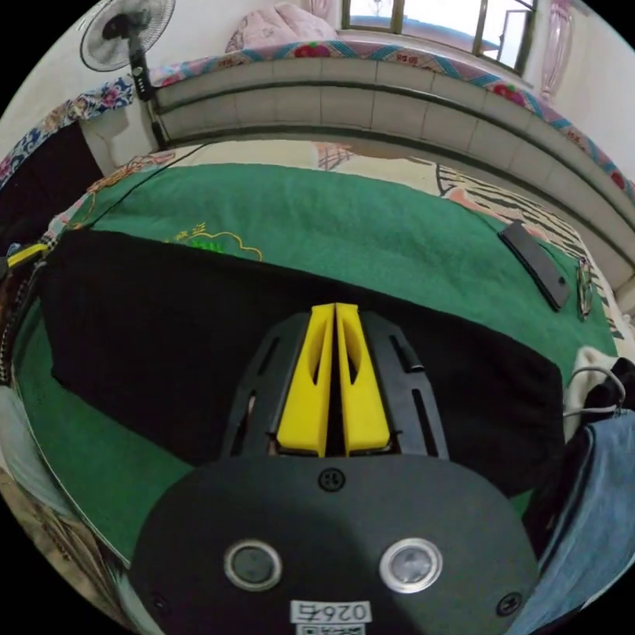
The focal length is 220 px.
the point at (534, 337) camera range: 0.278 m
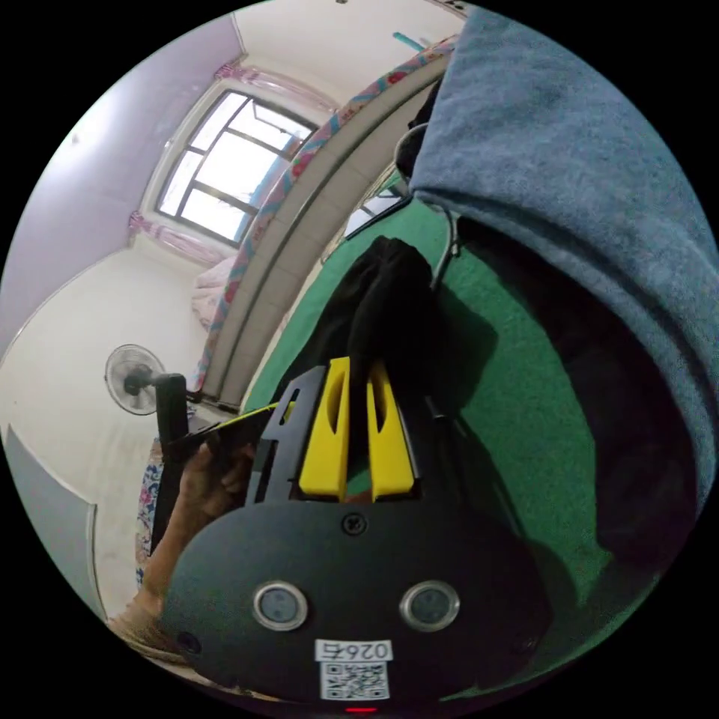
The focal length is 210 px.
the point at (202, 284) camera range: 2.231 m
